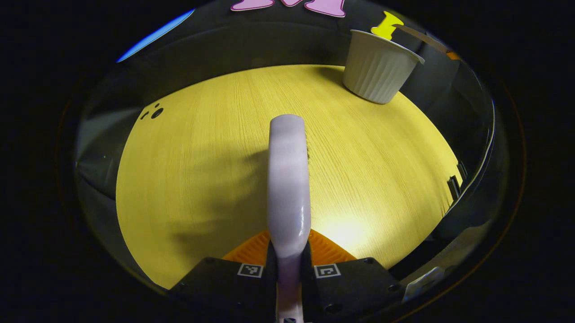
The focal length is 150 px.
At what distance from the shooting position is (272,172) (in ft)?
0.382

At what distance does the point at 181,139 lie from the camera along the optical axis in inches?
9.23

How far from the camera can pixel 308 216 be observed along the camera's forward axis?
0.348ft

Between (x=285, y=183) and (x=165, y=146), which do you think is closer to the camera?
(x=285, y=183)

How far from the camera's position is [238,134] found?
245 millimetres

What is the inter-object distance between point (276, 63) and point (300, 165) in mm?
472

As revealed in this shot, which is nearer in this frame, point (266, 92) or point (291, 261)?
point (291, 261)

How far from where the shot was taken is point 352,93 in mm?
350

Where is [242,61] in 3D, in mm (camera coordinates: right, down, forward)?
(-139, -365, 322)

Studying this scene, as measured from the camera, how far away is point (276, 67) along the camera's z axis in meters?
0.397

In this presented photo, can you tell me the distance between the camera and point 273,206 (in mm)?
106

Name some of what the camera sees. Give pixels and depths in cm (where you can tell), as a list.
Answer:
- yellow wooden desktop (202, 157): 21.8 cm
- white ribbed garbage bin (379, 67)
- dark bracket (453, 186)
- pale lilac broom (288, 179): 11.3 cm

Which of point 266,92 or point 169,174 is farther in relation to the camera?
point 266,92

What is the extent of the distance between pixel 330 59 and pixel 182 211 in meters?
0.693

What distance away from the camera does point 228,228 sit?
6.64 inches

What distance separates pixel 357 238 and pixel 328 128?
0.227 meters

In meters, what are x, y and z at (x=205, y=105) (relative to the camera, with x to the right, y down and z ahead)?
(-0.202, -0.165, 0.285)

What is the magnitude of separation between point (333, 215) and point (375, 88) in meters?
0.384
